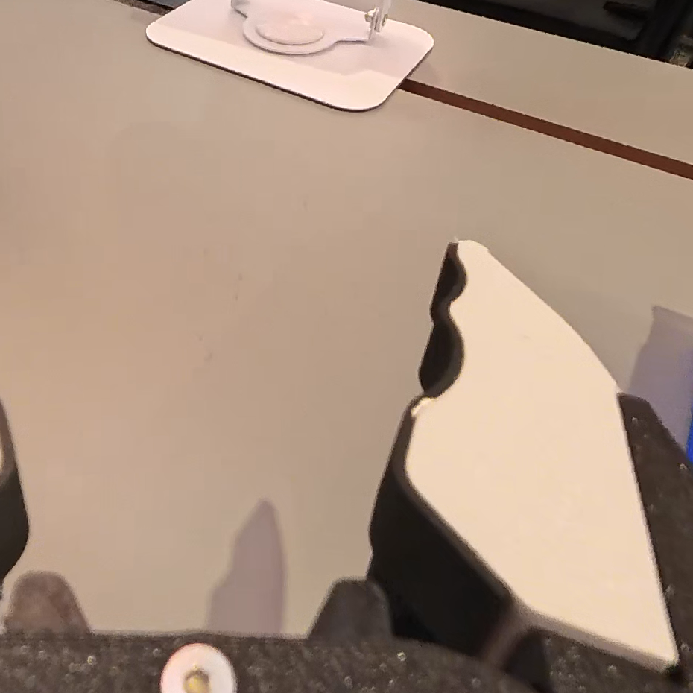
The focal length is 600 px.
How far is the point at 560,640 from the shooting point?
0.221 ft

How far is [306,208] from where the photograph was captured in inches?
15.01

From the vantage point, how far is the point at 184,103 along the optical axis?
0.429 metres

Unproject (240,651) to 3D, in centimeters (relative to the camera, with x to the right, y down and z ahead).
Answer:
(-1.0, 2.6, 5.5)

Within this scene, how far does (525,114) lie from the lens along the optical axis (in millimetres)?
494

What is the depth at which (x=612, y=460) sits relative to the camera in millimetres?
87

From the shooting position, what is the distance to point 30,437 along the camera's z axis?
0.832 feet

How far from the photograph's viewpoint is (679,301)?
0.391m

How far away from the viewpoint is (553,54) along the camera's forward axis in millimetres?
567

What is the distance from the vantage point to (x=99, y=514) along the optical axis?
243 mm

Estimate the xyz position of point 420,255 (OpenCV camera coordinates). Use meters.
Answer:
(0.037, -0.058, 0.375)
